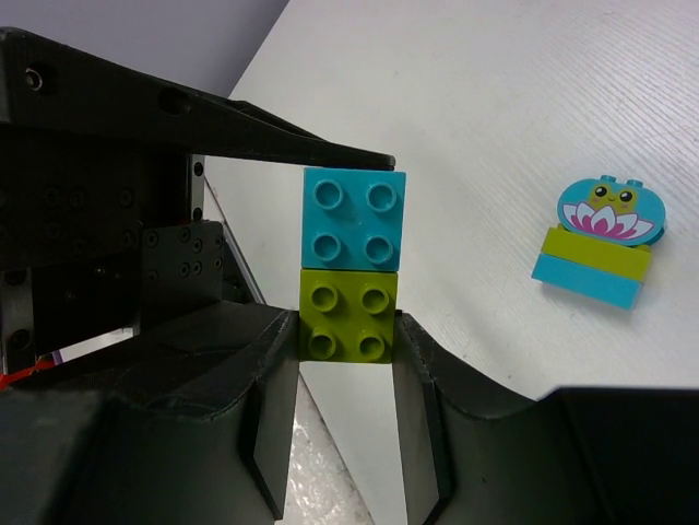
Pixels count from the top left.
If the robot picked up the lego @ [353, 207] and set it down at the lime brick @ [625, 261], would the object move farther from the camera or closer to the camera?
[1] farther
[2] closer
1
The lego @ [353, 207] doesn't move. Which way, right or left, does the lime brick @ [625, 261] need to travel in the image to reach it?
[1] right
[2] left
2
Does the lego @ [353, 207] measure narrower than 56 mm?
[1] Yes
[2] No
1
